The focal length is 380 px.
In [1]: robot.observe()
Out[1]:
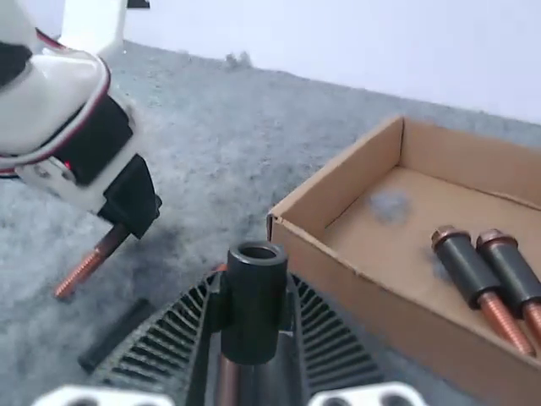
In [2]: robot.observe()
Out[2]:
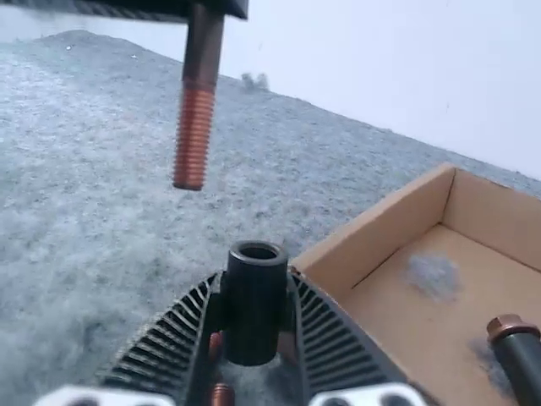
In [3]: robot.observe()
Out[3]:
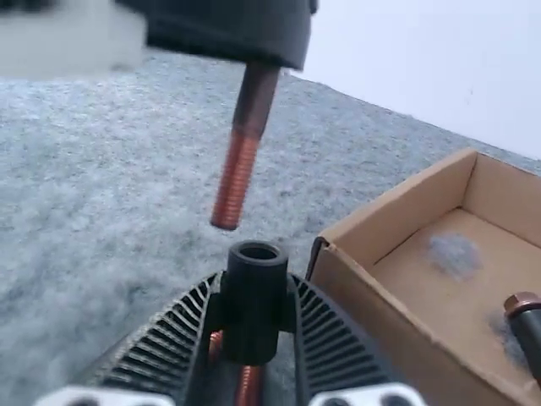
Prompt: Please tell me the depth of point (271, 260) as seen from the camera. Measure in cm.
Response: About 11.1 cm

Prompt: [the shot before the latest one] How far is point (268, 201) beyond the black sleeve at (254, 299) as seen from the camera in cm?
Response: About 13.5 cm

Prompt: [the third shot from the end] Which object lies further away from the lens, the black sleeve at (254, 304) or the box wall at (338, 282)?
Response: The box wall

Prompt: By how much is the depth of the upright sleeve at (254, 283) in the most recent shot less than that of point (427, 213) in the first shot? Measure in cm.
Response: 13.3 cm

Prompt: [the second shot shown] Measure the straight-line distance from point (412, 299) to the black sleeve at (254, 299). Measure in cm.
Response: About 10.4 cm

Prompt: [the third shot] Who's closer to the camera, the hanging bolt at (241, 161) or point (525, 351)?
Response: The hanging bolt at (241, 161)

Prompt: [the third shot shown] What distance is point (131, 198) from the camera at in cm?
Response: About 21.7 cm

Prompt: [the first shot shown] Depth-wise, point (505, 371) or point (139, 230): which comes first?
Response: Point (505, 371)

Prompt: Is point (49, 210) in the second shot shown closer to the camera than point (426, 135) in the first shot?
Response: Yes

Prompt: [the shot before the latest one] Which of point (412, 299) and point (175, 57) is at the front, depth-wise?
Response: Point (412, 299)

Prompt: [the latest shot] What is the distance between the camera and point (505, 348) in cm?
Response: About 16.1 cm

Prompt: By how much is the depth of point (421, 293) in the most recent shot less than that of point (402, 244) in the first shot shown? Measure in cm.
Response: 3.9 cm

